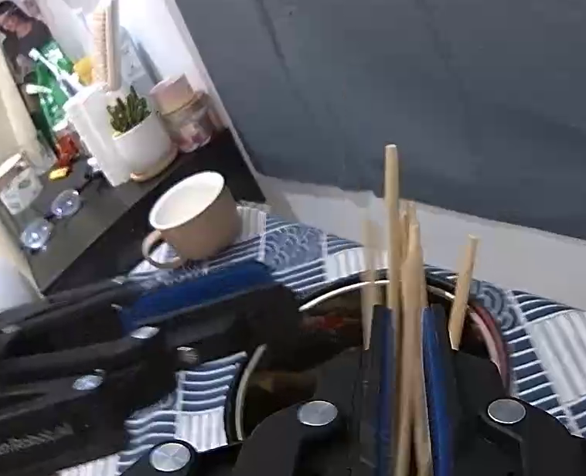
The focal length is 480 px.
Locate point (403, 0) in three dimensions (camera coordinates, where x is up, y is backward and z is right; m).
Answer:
(0.174, -0.311, 0.076)

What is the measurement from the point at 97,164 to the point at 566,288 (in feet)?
2.331

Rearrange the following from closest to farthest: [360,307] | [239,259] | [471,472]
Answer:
1. [471,472]
2. [360,307]
3. [239,259]

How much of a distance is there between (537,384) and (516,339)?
0.042 metres

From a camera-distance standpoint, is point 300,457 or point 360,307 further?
point 360,307

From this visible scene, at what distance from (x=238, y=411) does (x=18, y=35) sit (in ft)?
3.918

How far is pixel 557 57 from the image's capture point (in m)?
0.253

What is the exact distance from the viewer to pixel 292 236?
0.529m

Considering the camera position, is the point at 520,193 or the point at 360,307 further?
the point at 520,193

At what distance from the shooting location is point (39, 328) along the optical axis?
0.164 m

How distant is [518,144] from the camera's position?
326 mm

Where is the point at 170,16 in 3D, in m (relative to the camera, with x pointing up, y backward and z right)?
(0.294, -0.590, -0.180)

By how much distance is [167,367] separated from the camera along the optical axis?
0.129 meters

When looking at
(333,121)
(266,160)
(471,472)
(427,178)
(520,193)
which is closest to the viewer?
(471,472)

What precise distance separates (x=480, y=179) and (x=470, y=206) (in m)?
0.040

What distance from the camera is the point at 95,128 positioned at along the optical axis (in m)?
0.636

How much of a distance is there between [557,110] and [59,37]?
1115mm

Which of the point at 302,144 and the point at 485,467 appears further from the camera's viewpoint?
the point at 302,144

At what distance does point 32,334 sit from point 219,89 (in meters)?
0.509

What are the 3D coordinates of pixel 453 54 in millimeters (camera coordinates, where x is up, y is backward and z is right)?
(134, -314, 113)

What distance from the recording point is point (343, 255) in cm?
46.6

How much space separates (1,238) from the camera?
99.5cm

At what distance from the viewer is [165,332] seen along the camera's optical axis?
0.136 meters
